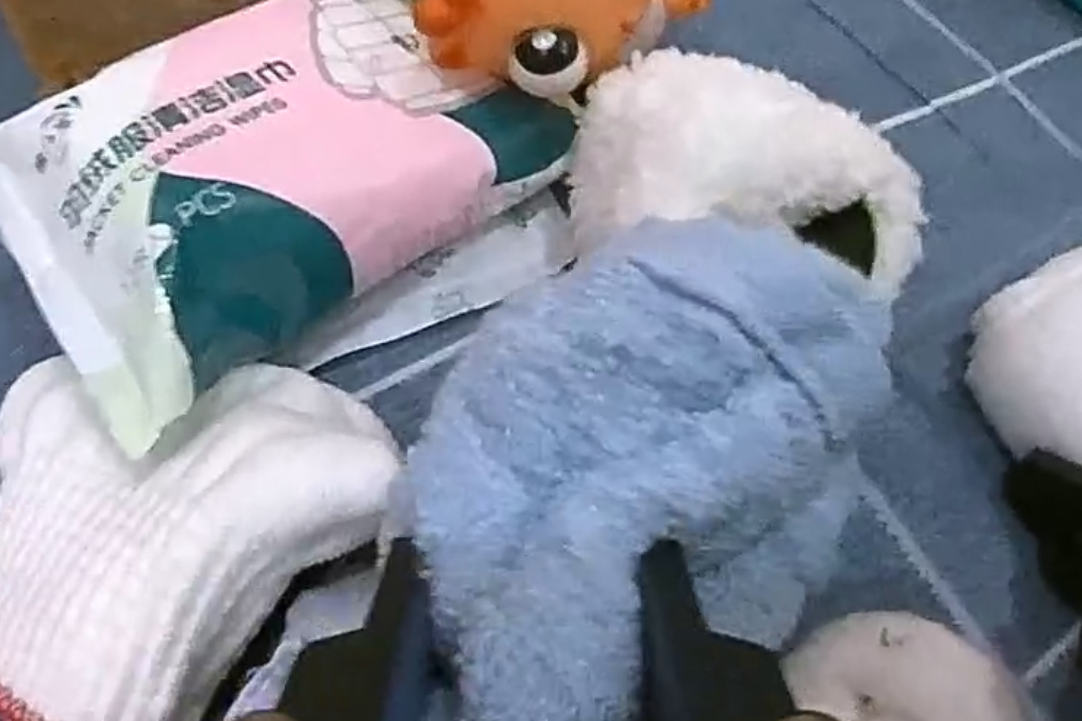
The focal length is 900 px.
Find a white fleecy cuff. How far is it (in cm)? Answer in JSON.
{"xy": [739, 151], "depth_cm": 15.7}
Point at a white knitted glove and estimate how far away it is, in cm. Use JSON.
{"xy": [170, 559], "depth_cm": 12.5}
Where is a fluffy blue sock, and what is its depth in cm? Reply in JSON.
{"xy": [637, 428], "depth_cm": 11.9}
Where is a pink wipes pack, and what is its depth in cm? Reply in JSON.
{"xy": [257, 180], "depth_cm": 15.6}
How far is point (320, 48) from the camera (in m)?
0.181
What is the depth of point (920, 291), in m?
0.193
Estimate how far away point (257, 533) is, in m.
0.129
